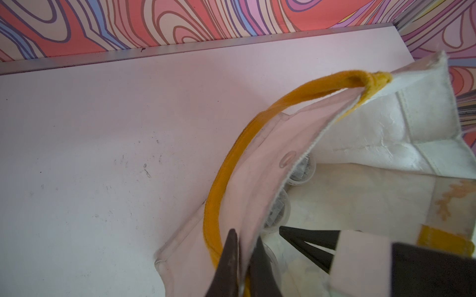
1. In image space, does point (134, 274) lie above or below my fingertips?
below
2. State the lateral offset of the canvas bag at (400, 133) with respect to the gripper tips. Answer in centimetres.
18 centimetres right
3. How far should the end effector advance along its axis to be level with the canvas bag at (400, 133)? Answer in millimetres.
105 millimetres
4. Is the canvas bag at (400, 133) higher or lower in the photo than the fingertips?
higher
